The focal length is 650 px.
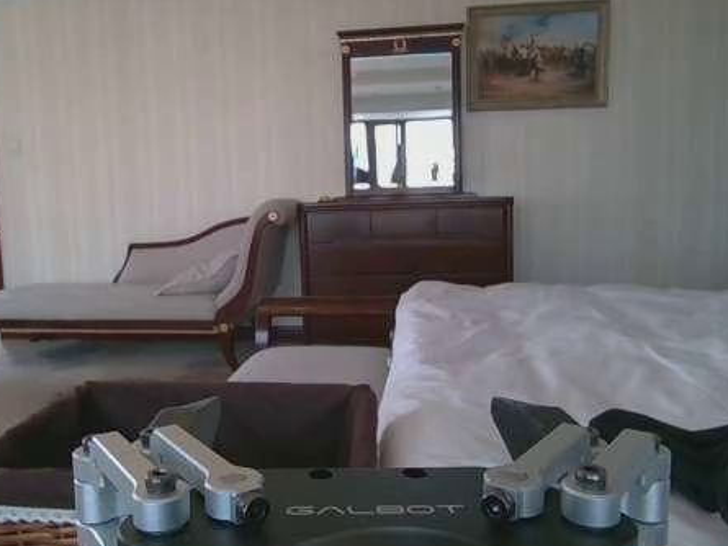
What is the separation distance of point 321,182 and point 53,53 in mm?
1778

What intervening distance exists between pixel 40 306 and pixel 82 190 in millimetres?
885

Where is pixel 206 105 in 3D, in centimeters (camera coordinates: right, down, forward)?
(-91.5, -97.7, 369.1)

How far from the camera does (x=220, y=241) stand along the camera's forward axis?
3.58 metres

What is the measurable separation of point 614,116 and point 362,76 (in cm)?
140.2

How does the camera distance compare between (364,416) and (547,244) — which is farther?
(547,244)

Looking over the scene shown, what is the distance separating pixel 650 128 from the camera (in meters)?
3.61

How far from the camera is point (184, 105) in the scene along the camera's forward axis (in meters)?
3.69

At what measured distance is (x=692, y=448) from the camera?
709 mm

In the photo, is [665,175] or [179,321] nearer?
[179,321]

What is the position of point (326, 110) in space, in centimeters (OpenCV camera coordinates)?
(-21.8, -93.1, 367.1)

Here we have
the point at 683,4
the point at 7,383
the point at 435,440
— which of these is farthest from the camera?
the point at 683,4

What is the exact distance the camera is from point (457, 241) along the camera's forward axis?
3.30 metres

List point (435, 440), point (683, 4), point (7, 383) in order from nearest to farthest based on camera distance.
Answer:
1. point (435, 440)
2. point (7, 383)
3. point (683, 4)

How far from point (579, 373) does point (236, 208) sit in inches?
117.13

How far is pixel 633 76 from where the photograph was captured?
3.59 meters

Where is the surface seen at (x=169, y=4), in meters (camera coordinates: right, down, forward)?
(-1.125, -1.558, 3.631)

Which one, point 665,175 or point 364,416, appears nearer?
point 364,416

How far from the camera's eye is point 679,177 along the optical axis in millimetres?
3635

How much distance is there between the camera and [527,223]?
12.163 feet

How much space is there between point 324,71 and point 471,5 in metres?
0.88

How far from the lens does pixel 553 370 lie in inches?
40.95

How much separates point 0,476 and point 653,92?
3759 mm
